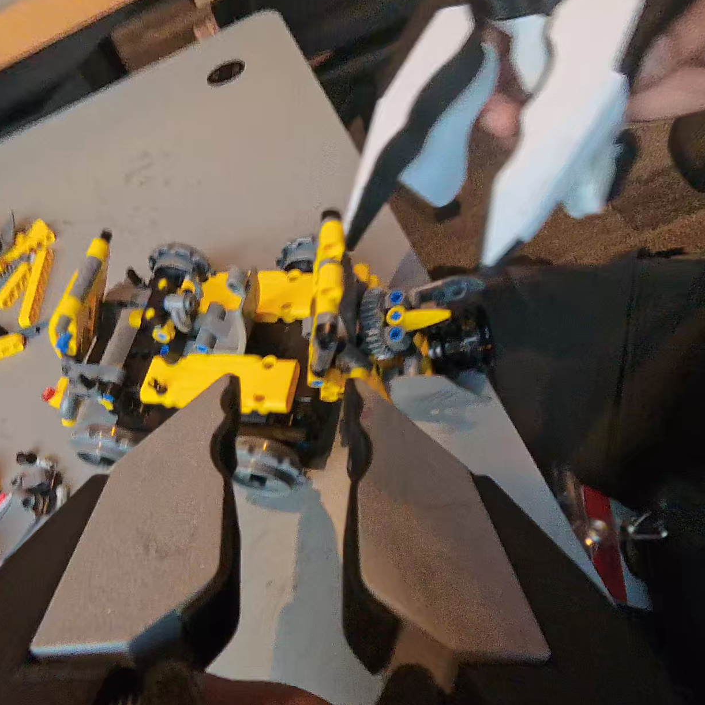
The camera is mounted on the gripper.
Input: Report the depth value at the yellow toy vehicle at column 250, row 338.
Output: Approximately 0.211 metres
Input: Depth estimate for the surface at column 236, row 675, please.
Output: Approximately 0.164 metres
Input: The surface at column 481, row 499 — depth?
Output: Approximately 0.088 metres
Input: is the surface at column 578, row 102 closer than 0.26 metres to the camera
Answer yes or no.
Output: Yes
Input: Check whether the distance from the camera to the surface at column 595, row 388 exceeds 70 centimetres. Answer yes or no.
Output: No
